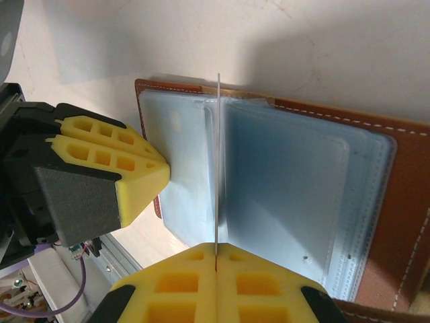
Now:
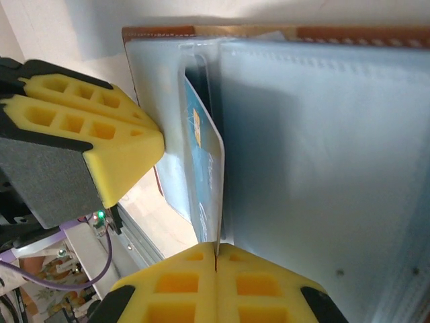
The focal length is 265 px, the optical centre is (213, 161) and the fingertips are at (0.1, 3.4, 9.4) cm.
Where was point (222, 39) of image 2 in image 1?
[223, 98]
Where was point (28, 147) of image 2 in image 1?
[73, 177]
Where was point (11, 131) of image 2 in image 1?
[60, 164]
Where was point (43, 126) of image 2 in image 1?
[82, 160]
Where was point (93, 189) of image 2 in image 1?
[115, 211]
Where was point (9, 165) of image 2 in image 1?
[54, 191]
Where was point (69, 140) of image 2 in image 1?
[104, 172]
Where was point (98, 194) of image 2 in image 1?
[119, 215]
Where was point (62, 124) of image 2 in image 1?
[95, 159]
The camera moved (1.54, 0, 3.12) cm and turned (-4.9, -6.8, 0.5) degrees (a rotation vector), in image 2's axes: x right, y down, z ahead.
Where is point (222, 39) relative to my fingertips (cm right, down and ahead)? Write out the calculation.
Same point in image 1: (223, 98)
Lens distortion: small
Corrected for the turn = (223, 98) rotated by (4.9, 6.8, -0.5) degrees = (255, 72)
Disparity in x = 255 - 222 = 33 px
Pixels from centre = 255 - 213 = 42 px
Depth = (focal length · move right - pixels from centre · move ahead) / disparity = (265 · 1.54 - 42 · 3.12) / 33 = (408.1 - 131.04) / 33 = 277.06 / 33 = 8.4 cm
Right of the camera = (x - centre x) · depth / focal length = (222 - 213) · 8.4 / 265 = 0.3 cm
Down from the camera = (y - centre y) · depth / focal length = (39 - 161) · 8.4 / 265 = -3.9 cm
Offset = (right, down, depth) - fingertips = (0.3, -3.9, 8.4) - (0.1, 3.4, 9.4) = (0.2, -7.3, -1.0) cm
Would the fingertips close on that exact spot? no
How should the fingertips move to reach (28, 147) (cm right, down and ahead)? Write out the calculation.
Same point in image 1: (73, 177)
Lens distortion: small
Corrected for the turn = (73, 177) rotated by (4.9, 6.8, -0.5) degrees = (111, 155)
Disparity in x = 111 - 28 = 83 px
Pixels from centre = 111 - 213 = -102 px
Depth = (focal length · move right - pixels from centre · move ahead) / disparity = (265 · 1.54 - (-102) · 3.12) / 83 = (408.1 - (-318.24)) / 83 = 726.34 / 83 = 8.8 cm
Right of the camera = (x - centre x) · depth / focal length = (28 - 213) · 8.8 / 265 = -6.1 cm
Down from the camera = (y - centre y) · depth / focal length = (147 - 161) · 8.8 / 265 = -0.5 cm
Offset = (right, down, depth) - fingertips = (-6.1, -0.5, 8.8) - (0.1, 3.4, 9.4) = (-6.2, -3.9, -0.6) cm
Would the fingertips close on that exact spot? no
